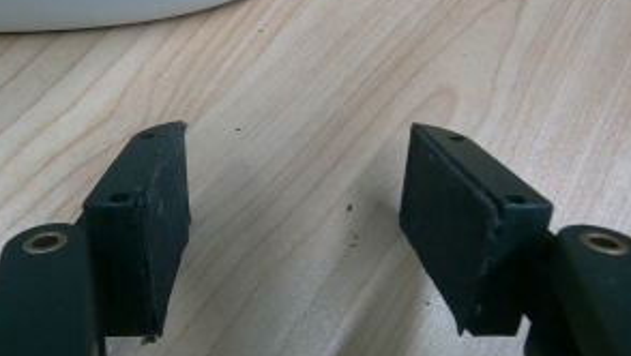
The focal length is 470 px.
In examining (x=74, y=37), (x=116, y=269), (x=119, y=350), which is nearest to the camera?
(x=116, y=269)

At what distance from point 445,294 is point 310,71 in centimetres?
7.0

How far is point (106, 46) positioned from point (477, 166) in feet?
0.333

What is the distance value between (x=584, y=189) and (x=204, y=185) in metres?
0.092

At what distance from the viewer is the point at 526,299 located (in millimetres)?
75

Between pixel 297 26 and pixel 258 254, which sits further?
pixel 297 26

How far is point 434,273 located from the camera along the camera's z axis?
8.8cm

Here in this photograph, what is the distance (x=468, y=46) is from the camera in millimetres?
137

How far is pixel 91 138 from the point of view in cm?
11.1

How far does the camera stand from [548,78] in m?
0.135

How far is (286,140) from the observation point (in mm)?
117

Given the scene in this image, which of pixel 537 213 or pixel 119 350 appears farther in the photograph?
pixel 119 350

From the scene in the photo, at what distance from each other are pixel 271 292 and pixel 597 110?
99mm

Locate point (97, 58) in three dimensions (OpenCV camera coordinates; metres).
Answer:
(-0.060, -0.033, 0.121)

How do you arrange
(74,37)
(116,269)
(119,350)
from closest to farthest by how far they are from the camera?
(116,269) → (119,350) → (74,37)

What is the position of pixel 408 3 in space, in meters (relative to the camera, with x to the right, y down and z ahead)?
(0.028, -0.052, 0.142)

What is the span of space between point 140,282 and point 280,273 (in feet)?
0.126

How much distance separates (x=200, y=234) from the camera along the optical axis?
0.339 ft

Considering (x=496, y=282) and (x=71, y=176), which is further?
(x=71, y=176)

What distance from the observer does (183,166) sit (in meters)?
0.092

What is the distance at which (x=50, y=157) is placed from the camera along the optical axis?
0.107 metres

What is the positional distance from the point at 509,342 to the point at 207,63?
0.322ft

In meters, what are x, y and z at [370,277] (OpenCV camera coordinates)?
(0.012, 0.022, 0.103)
